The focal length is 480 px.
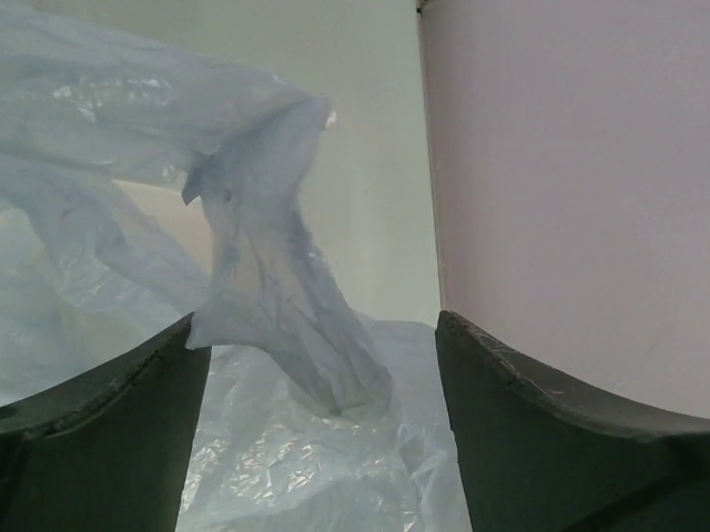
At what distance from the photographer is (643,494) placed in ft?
0.186

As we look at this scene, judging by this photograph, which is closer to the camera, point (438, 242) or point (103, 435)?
point (103, 435)

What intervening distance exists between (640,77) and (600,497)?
0.691m

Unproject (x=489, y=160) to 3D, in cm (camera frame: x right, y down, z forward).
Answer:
(21.7, -17.1, 78.5)

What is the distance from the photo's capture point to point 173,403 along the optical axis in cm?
11.2

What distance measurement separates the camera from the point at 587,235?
68.0 centimetres

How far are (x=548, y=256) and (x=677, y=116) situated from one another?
0.235m

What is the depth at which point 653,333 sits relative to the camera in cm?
62.7

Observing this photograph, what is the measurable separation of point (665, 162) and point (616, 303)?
18.8cm

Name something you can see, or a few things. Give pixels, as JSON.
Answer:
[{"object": "trash bag", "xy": [282, 300]}]

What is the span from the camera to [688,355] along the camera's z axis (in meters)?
0.601

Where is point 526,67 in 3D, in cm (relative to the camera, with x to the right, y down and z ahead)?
(25.5, -29.7, 72.5)

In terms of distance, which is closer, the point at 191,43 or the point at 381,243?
the point at 191,43

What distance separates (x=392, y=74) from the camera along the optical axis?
754 mm

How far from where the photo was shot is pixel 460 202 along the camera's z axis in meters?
0.833

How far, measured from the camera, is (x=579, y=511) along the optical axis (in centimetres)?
6.9

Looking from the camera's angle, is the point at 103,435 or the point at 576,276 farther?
the point at 576,276

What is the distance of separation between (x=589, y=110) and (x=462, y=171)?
0.713ft
